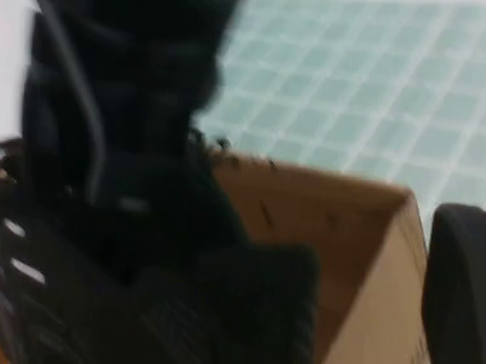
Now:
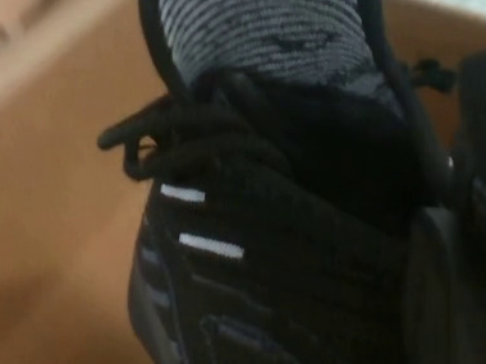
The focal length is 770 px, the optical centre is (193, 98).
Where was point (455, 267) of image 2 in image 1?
on the gripper
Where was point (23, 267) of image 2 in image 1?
out of view
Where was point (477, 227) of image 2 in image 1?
on the gripper
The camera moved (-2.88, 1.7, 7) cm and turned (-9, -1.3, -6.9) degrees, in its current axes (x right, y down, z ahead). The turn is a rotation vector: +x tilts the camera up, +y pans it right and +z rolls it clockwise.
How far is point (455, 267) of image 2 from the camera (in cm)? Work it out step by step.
In image 1: it moves with the camera, so can't triangulate
Depth ≈ 9.1 cm
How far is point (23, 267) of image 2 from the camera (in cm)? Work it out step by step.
In image 1: out of view, so can't triangulate
Depth ≈ 43.5 cm
